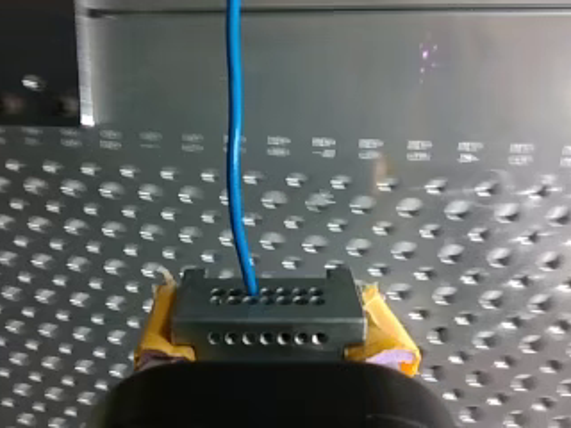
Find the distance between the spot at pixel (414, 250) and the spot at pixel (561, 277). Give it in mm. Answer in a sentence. The real-world distance between the spot at pixel (414, 250) and the spot at pixel (561, 277) is approximately 62 mm.
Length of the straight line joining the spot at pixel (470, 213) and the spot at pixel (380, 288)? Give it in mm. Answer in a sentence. The segment joining the spot at pixel (470, 213) and the spot at pixel (380, 288) has a length of 51 mm.
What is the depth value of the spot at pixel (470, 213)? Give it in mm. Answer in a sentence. The depth of the spot at pixel (470, 213) is 236 mm.
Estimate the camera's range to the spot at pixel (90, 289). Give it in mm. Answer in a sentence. The spot at pixel (90, 289) lies at roughly 273 mm from the camera.
